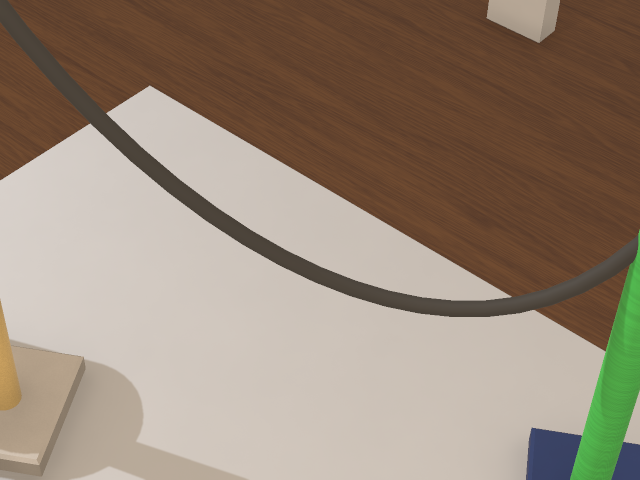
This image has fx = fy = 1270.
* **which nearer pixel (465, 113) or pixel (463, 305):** Pixel (463, 305).
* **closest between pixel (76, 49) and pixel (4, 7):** Pixel (4, 7).
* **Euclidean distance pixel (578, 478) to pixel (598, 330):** 107.6 centimeters.
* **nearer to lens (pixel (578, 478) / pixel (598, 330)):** Pixel (578, 478).
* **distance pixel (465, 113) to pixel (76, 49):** 66.7 centimeters.
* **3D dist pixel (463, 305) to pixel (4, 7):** 25.1 centimeters.
